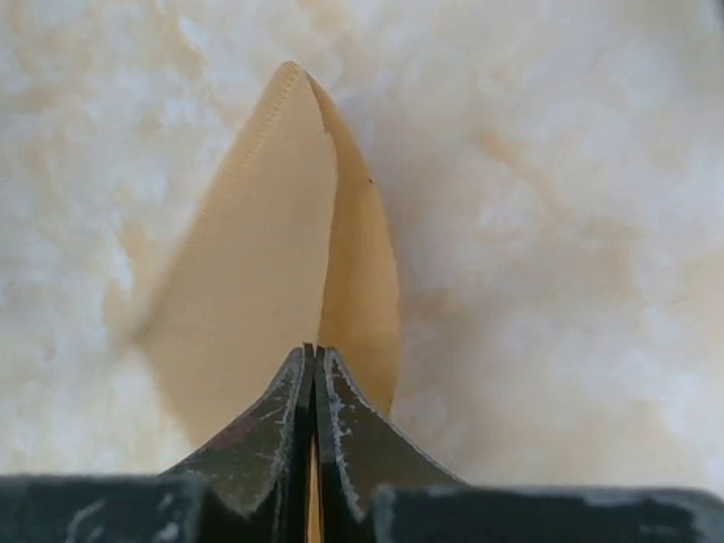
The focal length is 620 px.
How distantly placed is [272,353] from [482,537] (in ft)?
0.529

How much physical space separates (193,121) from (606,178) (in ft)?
0.486

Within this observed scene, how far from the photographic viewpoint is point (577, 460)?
191 mm

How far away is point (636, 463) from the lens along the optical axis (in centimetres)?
18.8

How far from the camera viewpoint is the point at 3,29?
0.822ft

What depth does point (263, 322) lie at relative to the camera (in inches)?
7.60

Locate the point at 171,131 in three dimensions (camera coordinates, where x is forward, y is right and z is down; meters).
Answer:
(0.231, -0.072, -0.053)

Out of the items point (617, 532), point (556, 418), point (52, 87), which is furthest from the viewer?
point (52, 87)

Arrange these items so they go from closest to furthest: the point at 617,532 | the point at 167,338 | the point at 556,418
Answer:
the point at 617,532 < the point at 556,418 < the point at 167,338

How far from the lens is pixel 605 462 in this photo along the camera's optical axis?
7.46 inches

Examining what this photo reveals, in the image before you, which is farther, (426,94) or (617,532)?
(426,94)

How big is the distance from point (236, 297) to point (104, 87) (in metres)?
0.107

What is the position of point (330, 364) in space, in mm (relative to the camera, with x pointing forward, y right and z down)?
(129, -7, 20)

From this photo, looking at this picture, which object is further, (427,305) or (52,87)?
(52,87)

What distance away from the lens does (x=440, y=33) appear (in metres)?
0.223

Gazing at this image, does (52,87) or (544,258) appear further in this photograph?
(52,87)

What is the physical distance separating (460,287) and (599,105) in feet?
0.253

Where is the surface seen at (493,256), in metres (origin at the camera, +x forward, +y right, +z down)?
(0.206, 0.043, -0.005)

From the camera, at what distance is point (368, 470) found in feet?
0.259

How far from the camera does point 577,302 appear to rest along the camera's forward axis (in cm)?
20.0

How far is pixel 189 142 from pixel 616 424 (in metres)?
0.176

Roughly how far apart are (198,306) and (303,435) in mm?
129

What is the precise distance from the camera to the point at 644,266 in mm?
199
